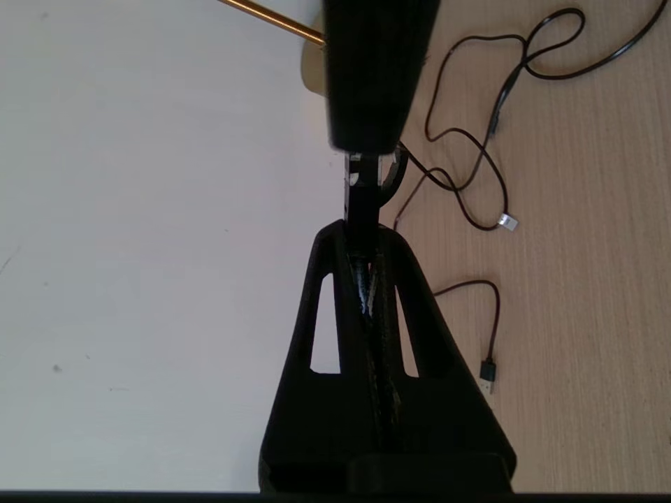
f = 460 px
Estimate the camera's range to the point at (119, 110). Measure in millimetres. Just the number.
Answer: 454
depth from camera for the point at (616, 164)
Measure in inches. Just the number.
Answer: 14.4
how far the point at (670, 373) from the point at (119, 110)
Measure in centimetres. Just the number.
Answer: 52.0
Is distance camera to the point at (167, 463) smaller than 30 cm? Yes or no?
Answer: no
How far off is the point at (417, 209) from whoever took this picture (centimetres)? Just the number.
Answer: 53.5
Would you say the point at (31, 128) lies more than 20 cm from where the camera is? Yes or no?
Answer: yes
